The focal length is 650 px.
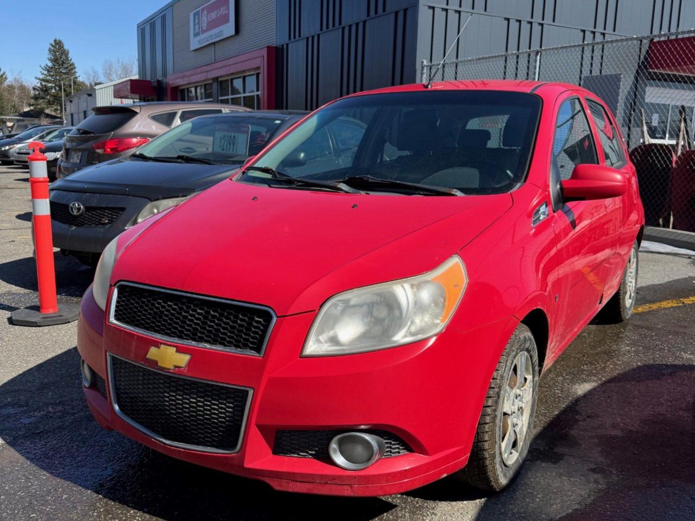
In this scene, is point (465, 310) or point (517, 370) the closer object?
point (465, 310)

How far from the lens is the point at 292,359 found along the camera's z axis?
2.03 m

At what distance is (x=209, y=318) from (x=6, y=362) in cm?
240

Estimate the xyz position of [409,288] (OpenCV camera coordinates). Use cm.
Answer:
(20, 9, 211)

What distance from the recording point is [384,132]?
139 inches

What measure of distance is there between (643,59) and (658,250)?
32.2 feet

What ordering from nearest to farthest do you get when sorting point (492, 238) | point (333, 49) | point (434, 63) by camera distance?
point (492, 238) → point (434, 63) → point (333, 49)

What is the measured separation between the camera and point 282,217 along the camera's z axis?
8.59 ft

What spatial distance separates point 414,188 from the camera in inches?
112

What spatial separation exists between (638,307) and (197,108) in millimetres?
5687

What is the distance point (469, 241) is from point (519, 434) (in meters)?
0.88

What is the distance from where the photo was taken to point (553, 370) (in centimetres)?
394

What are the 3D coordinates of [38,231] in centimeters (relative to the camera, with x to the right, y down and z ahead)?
(-216, -20, 452)

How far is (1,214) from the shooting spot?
10438 mm

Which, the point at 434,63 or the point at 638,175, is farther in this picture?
the point at 434,63

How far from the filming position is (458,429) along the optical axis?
2162 mm

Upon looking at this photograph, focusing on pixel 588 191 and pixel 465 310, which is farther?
pixel 588 191

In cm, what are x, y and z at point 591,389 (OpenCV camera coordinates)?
(139, 73, 368)

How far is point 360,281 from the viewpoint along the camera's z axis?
211 cm

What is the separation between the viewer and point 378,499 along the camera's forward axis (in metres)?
2.52

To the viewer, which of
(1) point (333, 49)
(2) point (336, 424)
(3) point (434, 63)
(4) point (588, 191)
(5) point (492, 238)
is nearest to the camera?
(2) point (336, 424)

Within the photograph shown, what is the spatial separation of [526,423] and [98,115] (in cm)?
730

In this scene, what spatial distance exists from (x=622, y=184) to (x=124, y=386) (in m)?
2.28
